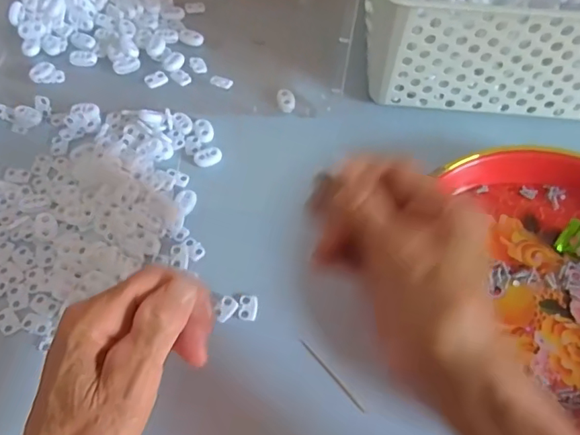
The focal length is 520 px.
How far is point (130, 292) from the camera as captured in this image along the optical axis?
24.6cm

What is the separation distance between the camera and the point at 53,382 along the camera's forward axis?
0.224m

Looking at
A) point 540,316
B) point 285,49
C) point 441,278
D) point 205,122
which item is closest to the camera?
point 441,278

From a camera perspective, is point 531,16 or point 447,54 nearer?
point 531,16

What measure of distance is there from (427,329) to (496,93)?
270 millimetres

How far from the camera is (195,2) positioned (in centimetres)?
50.6

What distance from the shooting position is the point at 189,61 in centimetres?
45.7

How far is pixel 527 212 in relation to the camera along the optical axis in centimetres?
39.0

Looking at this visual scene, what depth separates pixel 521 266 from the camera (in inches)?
14.38

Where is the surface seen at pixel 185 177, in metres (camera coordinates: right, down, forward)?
(-0.081, -0.030, 0.403)

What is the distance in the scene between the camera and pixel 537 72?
398 millimetres

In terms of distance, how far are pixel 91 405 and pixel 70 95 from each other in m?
0.295

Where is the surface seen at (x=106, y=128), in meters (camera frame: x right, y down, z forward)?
(-0.147, -0.070, 0.422)

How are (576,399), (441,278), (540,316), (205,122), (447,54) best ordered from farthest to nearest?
(205,122) > (447,54) > (540,316) > (576,399) > (441,278)

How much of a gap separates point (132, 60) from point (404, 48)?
0.228 meters

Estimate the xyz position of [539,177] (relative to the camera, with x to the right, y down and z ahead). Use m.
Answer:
(0.193, -0.030, 0.399)

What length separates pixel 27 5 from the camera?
461 millimetres

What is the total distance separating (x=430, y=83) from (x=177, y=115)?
0.674ft

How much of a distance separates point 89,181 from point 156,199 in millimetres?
53

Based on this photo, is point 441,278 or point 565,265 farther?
point 565,265

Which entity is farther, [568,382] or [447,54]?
[447,54]

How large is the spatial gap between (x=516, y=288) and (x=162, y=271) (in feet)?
0.805

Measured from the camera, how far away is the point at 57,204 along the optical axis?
0.379 metres
